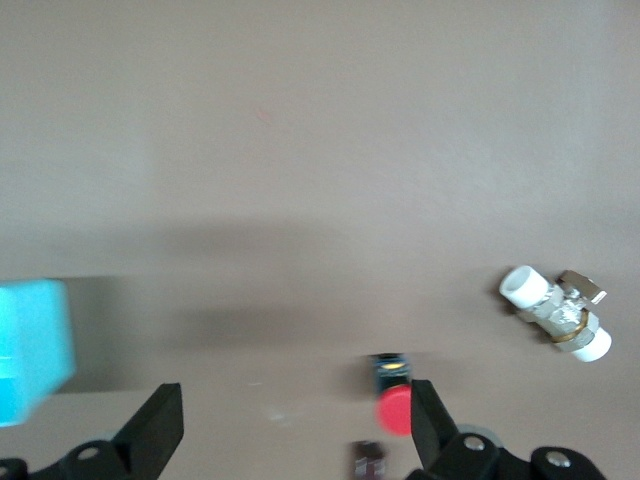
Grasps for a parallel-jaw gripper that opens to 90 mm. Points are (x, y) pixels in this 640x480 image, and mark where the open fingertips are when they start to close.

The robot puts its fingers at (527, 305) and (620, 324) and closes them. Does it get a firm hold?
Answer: No

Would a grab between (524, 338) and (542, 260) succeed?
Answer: Yes

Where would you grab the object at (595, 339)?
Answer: [[529, 336], [588, 266]]

